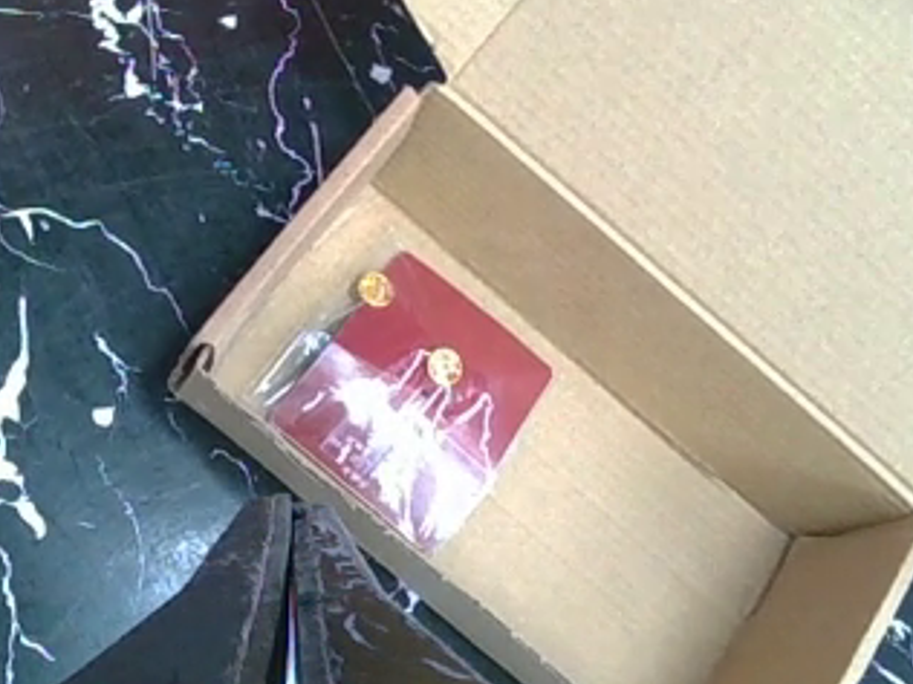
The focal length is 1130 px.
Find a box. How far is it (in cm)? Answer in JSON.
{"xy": [821, 137], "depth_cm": 27.9}
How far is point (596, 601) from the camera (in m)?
0.33
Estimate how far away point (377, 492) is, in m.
0.32
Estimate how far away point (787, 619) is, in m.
0.32
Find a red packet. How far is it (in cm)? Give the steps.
Location: (417, 399)
Endpoints: (333, 340), (499, 464)
Apparent size = sqrt((499 - 333)^2 + (464 - 340)^2) = 207 px
Physical size ≈ 6.0 cm
Distance from the camera = focal length * physical size / apparent size = 1130 * 6.0 / 207 = 32.8 cm
